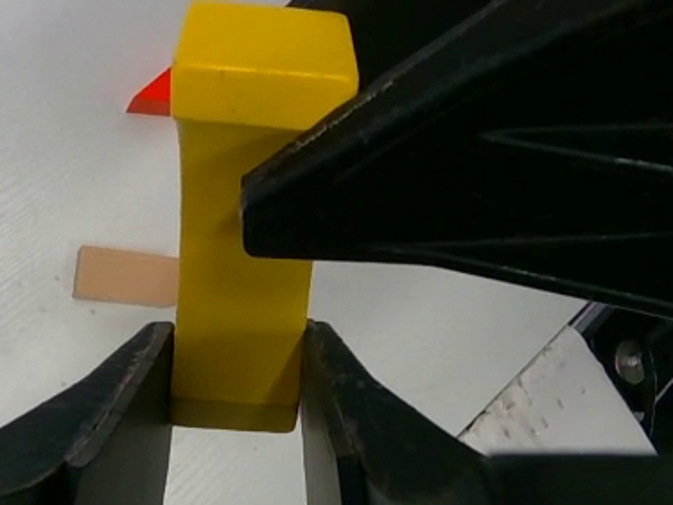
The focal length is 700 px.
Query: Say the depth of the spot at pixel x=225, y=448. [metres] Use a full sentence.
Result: Looking through the camera, the spot at pixel x=225, y=448 is about 0.375 m away.
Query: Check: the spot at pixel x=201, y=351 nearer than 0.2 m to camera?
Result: Yes.
